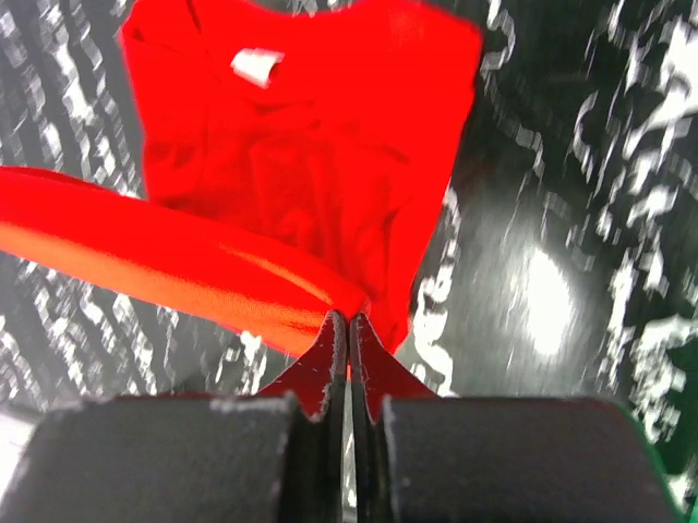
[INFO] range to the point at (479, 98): 244 millimeters
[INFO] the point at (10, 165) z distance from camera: 447 millimeters
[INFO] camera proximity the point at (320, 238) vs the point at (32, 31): the point at (320, 238)
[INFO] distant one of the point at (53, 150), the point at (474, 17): the point at (53, 150)
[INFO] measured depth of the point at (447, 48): 238 millimeters
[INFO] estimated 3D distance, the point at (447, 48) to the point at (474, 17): 20 millimeters
